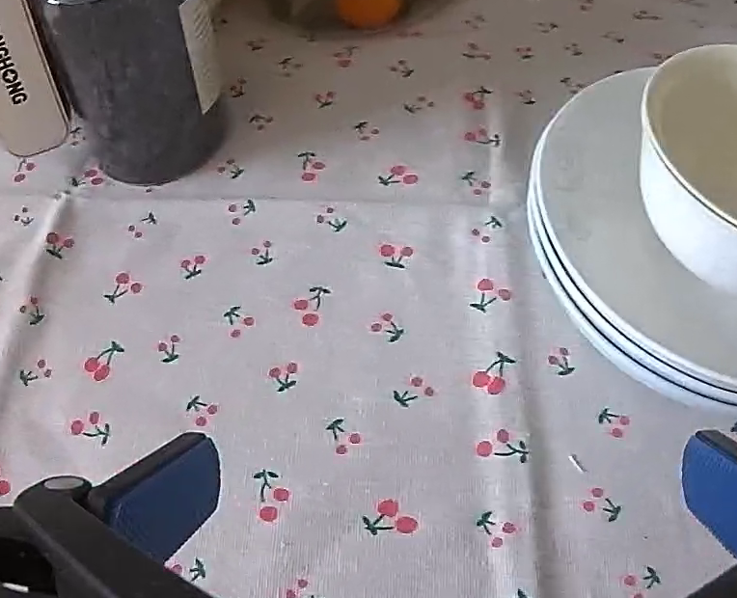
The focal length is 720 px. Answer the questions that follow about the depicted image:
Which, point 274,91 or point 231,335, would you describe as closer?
point 231,335

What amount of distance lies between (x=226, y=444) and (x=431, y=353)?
0.081m

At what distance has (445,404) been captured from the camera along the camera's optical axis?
0.812 ft

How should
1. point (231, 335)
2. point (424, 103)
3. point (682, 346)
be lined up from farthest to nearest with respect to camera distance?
1. point (424, 103)
2. point (231, 335)
3. point (682, 346)

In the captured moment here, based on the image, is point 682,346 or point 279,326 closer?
point 682,346

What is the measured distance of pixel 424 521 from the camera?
0.721 feet

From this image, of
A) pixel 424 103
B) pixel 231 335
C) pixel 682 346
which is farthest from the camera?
pixel 424 103

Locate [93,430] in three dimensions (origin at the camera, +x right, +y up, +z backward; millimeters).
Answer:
(-103, -49, -249)

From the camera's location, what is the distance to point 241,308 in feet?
0.921

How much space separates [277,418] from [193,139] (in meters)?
0.145

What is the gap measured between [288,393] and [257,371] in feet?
0.052

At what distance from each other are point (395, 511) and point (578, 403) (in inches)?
2.99

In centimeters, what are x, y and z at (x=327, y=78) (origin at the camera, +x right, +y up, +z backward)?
(-2.3, 11.6, -36.8)

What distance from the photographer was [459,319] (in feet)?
0.884

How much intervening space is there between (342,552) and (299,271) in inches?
4.67

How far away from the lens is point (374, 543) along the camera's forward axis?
216mm

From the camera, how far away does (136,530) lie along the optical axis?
106 millimetres

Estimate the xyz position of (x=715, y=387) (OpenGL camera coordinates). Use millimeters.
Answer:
(108, -29, -206)

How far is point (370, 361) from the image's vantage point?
26.0 centimetres

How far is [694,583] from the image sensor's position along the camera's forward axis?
0.199 metres

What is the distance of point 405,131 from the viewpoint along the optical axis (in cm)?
33.7

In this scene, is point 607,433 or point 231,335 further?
point 231,335

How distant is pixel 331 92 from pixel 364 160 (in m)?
0.058
